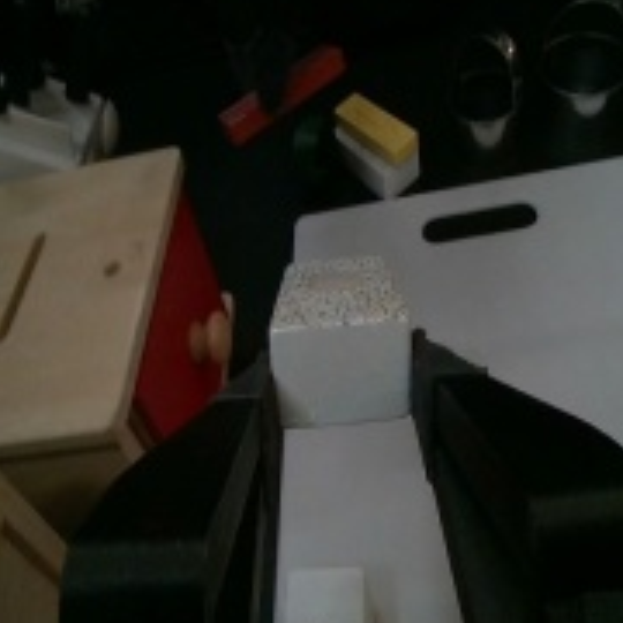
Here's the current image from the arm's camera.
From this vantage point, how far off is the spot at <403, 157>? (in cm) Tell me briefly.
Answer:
The distance from the camera to the spot at <403, 157> is 38.5 cm.
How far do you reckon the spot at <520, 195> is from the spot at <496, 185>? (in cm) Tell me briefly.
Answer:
A string stretched from the spot at <520, 195> to the spot at <496, 185> would measure 1.9 cm.
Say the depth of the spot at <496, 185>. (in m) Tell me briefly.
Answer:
The spot at <496, 185> is at a depth of 0.380 m.
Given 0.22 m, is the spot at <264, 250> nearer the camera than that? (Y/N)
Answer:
N
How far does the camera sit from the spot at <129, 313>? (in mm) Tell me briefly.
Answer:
Measured from the camera, the spot at <129, 313> is 258 mm away.
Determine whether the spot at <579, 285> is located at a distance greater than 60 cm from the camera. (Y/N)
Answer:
N
